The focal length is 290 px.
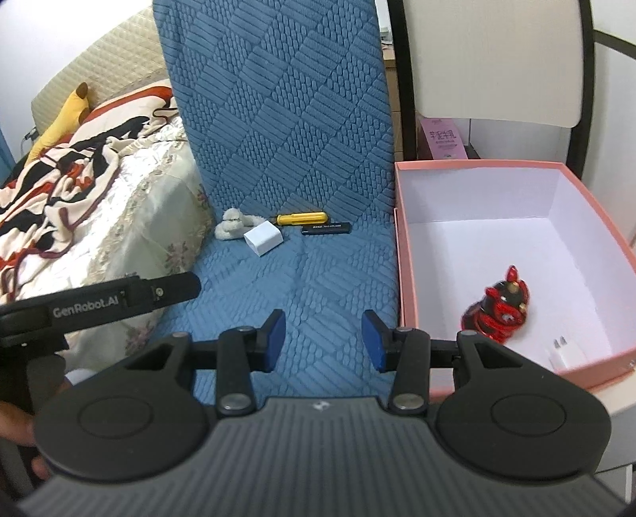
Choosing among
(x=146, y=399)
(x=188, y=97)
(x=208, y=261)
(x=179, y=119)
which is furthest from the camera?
(x=179, y=119)

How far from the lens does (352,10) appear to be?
28.6 cm

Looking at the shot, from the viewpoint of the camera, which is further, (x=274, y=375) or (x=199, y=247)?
(x=199, y=247)

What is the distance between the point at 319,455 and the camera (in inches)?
1.67

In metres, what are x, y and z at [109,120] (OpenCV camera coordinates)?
(-0.818, -0.491, 0.828)

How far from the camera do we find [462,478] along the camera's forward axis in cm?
3.4

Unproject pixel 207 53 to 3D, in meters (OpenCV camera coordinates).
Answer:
(-0.180, -0.305, 0.359)

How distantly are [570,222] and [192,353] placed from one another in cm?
51.3

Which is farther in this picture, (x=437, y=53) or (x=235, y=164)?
(x=235, y=164)

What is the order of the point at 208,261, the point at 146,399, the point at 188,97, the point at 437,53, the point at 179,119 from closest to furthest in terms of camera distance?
the point at 146,399, the point at 437,53, the point at 188,97, the point at 208,261, the point at 179,119

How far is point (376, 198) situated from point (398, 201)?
0.101m

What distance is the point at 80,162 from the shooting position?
656 mm

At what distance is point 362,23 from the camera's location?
0.968ft

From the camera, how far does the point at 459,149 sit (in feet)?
3.446

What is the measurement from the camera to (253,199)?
525 mm

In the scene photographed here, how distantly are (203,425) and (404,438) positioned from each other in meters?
0.039

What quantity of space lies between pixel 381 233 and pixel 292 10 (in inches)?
14.58

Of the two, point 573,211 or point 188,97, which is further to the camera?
point 188,97

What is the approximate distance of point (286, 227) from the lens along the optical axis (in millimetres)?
529

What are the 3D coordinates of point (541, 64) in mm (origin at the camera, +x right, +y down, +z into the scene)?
(314, -265, 271)

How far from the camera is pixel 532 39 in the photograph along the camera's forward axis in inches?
9.92

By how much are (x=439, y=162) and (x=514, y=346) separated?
27.4 centimetres

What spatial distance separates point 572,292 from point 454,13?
42.0cm
